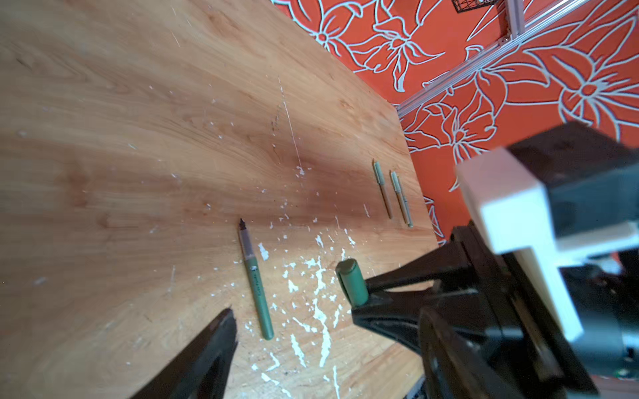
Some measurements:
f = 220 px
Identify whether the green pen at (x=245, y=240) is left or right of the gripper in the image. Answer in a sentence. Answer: To bring the tool in line with the green pen at (x=245, y=240), nudge it left.
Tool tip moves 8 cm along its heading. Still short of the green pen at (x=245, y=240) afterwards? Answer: yes
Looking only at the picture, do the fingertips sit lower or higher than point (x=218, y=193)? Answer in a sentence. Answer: The fingertips are lower in the picture.
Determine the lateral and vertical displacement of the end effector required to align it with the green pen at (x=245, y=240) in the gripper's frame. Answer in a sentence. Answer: In the gripper's frame, pointing the fingers straight at the green pen at (x=245, y=240) calls for a shift of 8.6 cm to the left and 6.9 cm down.
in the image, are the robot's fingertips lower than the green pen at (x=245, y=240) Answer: Yes.
